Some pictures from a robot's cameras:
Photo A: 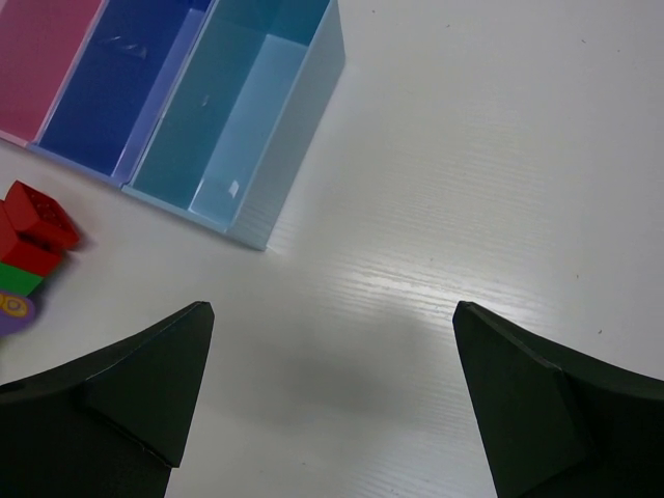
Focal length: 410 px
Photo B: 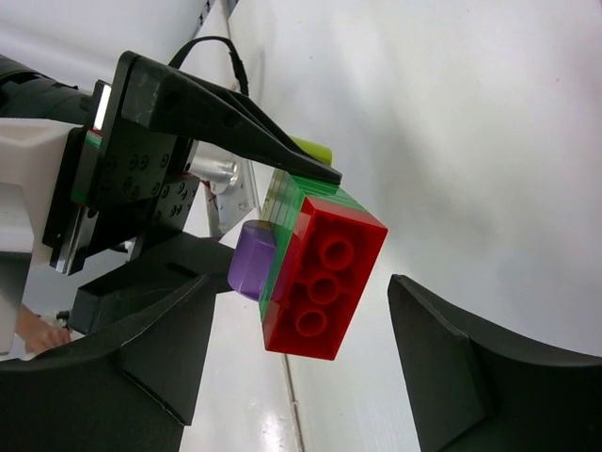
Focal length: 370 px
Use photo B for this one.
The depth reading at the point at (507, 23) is 23.9 cm.
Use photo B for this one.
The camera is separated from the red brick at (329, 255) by 14.4 cm.
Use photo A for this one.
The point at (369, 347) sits 28.7 cm from the camera.
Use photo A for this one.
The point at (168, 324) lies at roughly 11.9 cm from the camera.
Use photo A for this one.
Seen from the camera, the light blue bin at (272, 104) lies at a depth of 31.9 cm.
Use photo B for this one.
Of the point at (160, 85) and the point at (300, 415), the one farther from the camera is the point at (300, 415).
